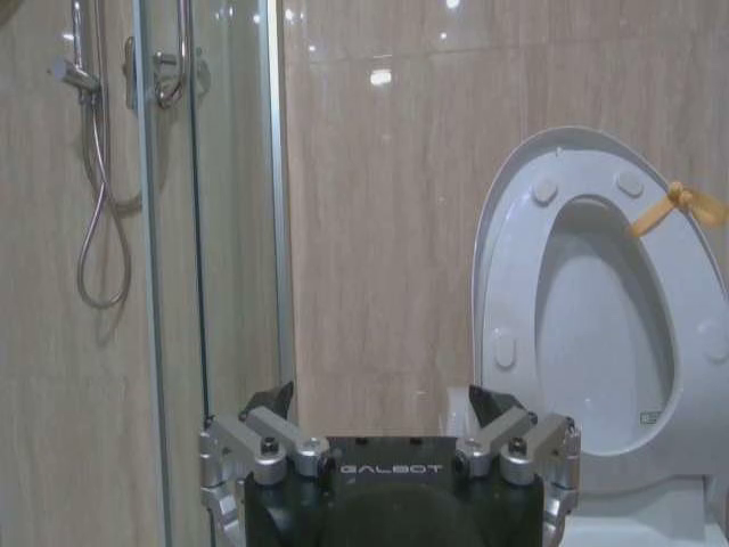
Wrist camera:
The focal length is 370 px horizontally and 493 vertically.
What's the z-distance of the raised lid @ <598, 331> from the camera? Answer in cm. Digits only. 63.6
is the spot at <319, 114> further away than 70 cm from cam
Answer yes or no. yes
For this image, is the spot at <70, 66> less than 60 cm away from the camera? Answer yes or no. no
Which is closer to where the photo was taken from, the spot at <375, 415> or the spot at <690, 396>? spot at <690, 396>
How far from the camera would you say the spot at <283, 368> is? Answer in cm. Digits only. 95.8
